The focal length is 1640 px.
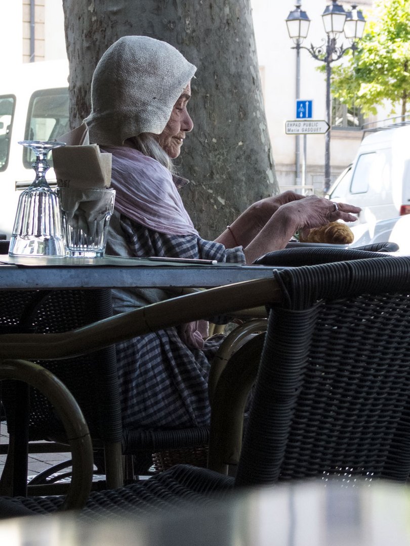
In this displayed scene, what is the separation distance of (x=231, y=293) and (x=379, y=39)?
1587 inches

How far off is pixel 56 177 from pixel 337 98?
5420 cm

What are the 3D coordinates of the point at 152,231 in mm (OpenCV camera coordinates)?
(-135, -106, 4217)

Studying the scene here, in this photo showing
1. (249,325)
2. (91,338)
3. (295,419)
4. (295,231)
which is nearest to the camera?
(295,419)

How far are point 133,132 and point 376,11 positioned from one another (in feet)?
129

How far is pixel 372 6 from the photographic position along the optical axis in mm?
58062

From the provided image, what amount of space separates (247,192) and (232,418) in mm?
7095

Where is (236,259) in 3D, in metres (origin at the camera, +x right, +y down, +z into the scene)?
(0.08, -0.04, 4.30)

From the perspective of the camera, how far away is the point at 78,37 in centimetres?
968

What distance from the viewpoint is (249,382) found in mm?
2572

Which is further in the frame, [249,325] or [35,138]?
[35,138]

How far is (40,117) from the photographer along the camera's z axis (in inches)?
850

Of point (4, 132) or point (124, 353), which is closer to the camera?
point (124, 353)

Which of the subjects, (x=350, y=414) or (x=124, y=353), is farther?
(x=124, y=353)

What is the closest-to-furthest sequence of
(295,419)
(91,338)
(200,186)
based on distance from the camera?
(295,419), (91,338), (200,186)

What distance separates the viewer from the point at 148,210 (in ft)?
13.8

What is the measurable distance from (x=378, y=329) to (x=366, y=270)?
140 mm

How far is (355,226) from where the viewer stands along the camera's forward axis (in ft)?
77.2

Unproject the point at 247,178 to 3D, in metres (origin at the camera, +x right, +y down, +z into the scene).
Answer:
(0.25, -0.56, 9.68)

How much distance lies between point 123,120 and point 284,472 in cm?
289

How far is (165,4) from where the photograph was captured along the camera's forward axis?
30.5ft

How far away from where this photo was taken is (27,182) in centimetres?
2142

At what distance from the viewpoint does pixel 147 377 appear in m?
3.86
